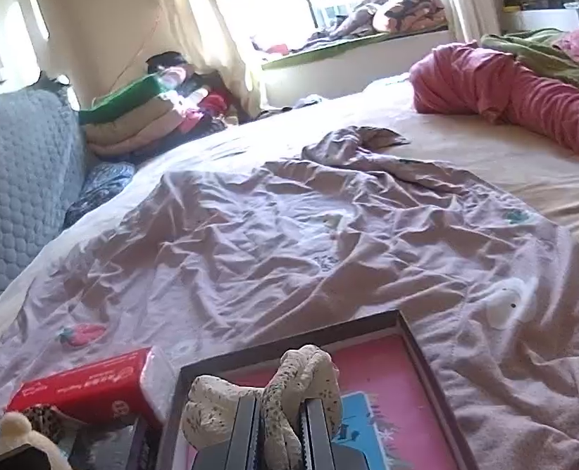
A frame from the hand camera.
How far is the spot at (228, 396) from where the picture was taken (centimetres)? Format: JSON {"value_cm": 13.5}
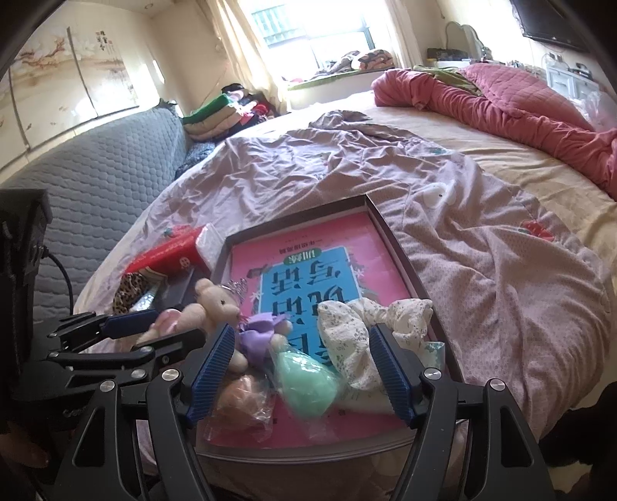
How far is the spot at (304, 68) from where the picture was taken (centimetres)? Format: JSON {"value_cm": 255.9}
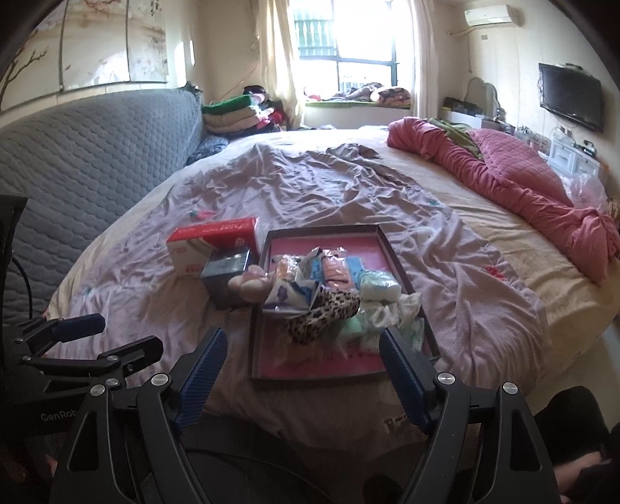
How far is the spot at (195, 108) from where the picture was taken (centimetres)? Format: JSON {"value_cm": 150.4}
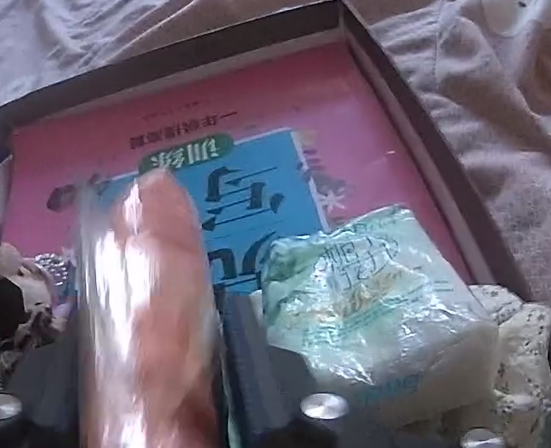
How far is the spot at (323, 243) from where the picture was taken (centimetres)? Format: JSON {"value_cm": 15.6}
